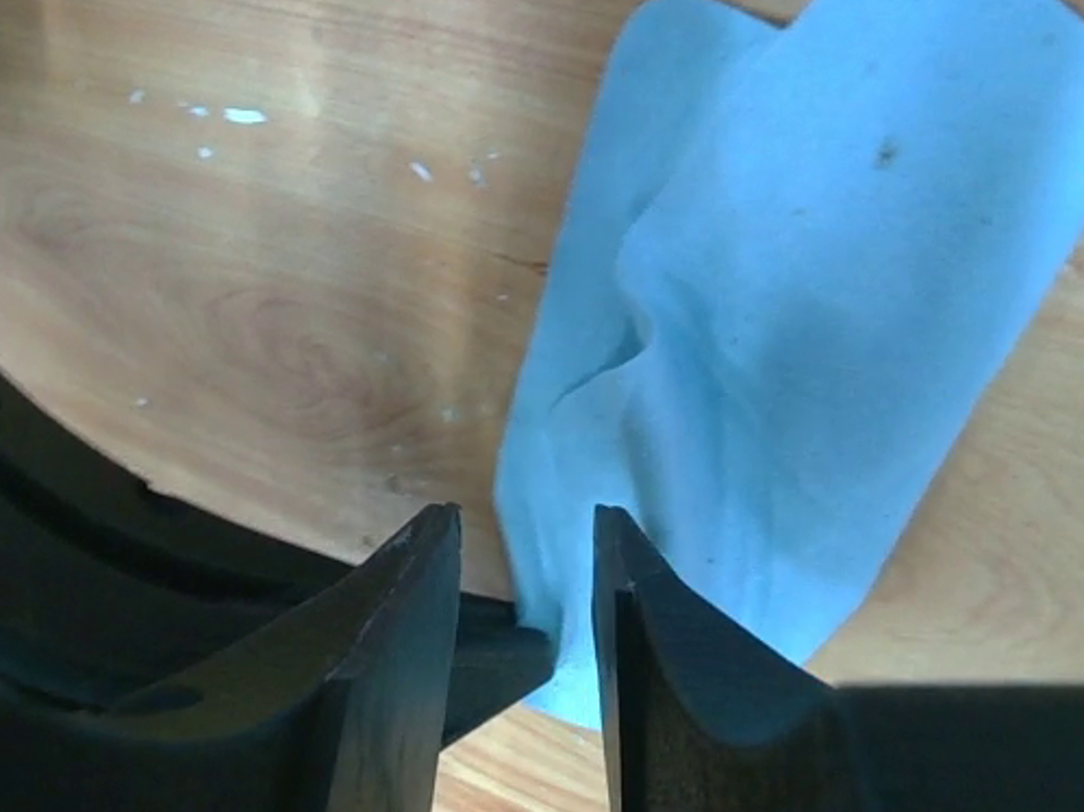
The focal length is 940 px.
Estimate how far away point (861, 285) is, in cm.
13.1
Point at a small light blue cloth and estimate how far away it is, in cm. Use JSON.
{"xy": [848, 170], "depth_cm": 12.7}
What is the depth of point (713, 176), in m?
0.135
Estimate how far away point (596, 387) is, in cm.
15.5
